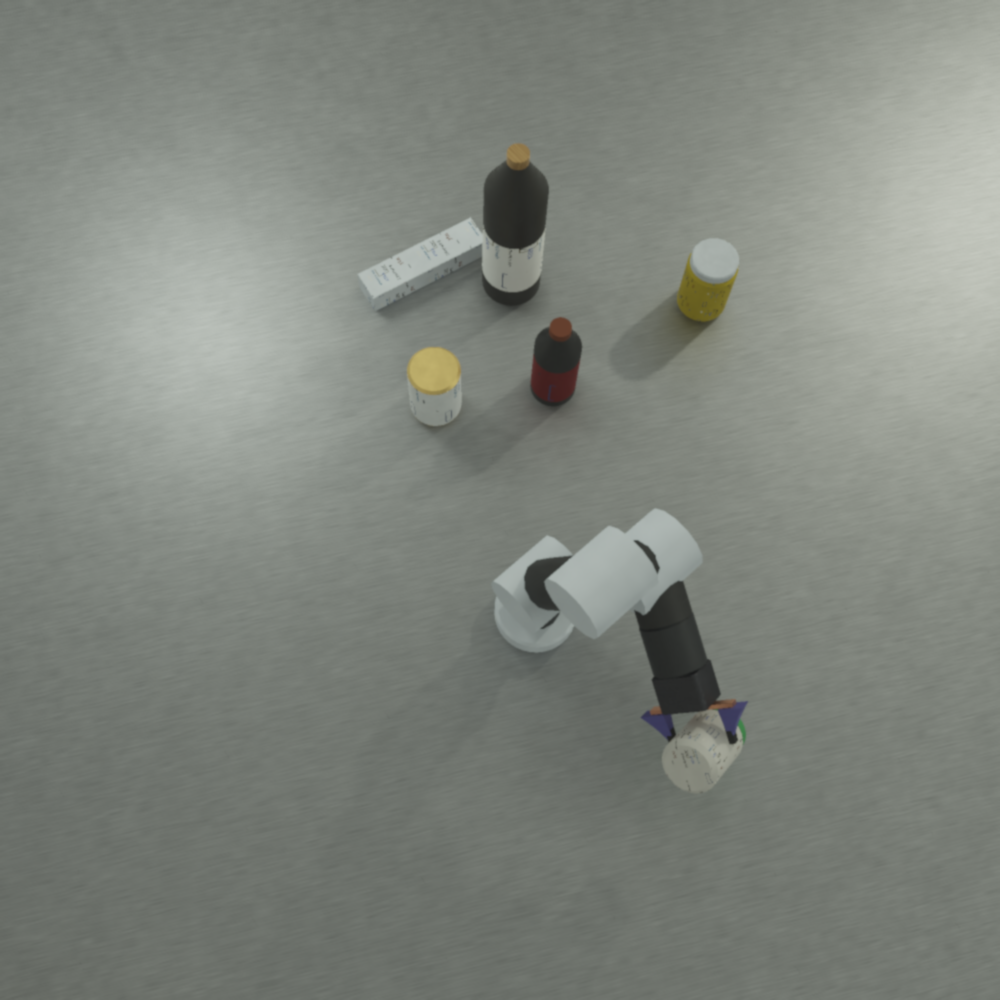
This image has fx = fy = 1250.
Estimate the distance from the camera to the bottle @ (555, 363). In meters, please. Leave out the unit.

1.70

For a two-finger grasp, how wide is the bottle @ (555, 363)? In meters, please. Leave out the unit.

0.06

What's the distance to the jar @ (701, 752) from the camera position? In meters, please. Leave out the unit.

1.41

